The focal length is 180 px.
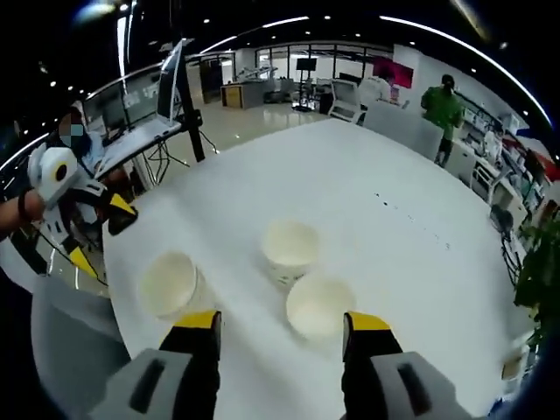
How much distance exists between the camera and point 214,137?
8.079ft

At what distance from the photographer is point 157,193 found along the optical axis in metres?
0.417

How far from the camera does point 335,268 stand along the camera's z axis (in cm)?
28.0

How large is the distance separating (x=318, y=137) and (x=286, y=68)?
464.8 cm

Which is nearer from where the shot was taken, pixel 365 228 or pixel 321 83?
pixel 365 228

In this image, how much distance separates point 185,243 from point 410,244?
443mm

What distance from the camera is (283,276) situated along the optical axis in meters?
0.224

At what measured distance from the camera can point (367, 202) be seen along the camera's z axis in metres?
0.391

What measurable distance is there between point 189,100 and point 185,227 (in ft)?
1.384

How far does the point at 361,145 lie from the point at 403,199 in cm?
33.1

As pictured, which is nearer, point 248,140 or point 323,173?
point 323,173

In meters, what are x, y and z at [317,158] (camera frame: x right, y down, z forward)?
(0.109, -0.202, 0.526)

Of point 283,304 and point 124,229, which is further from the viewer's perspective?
point 124,229

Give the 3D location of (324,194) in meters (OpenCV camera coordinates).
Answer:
(0.097, -0.069, 0.404)

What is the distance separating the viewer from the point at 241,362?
0.182 meters

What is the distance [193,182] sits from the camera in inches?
17.44

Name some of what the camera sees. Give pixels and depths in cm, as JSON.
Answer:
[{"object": "white table", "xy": [368, 185], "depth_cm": 44.0}]

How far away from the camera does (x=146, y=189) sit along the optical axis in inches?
57.25
